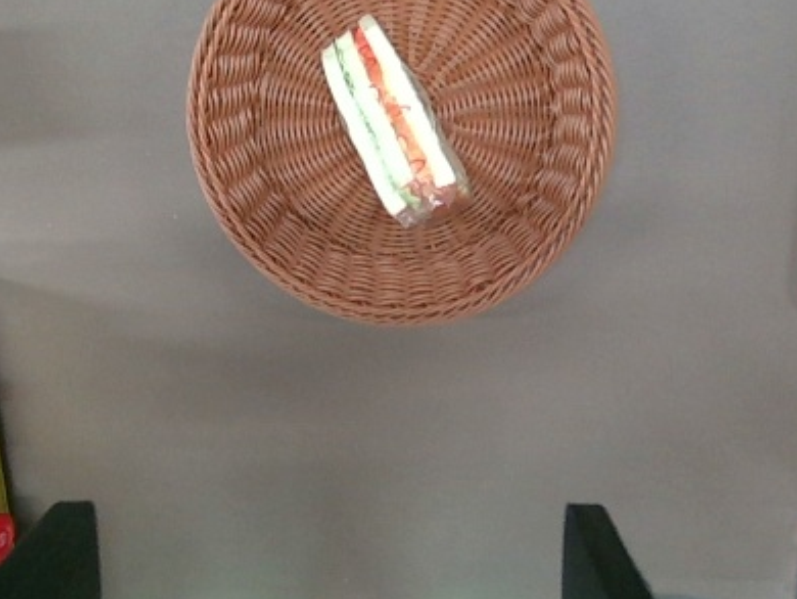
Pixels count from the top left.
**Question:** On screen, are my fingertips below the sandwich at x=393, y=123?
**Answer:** yes

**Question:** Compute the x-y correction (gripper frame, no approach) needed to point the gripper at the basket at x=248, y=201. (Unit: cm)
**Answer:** 9.4 cm left / 2.6 cm up

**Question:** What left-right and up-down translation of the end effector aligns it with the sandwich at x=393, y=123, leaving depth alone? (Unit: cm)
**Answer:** 1.2 cm right / 8.2 cm up

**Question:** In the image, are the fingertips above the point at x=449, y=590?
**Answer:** yes

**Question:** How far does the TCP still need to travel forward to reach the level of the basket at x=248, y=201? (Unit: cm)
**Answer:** about 43.2 cm

